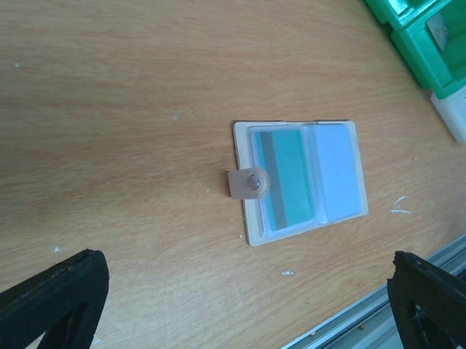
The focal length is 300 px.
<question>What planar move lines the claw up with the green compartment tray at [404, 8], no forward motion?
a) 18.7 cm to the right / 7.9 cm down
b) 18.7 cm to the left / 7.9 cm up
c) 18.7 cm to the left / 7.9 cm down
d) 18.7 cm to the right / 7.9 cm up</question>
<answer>d) 18.7 cm to the right / 7.9 cm up</answer>
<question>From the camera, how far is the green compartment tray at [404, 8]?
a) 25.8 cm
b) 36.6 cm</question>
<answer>b) 36.6 cm</answer>
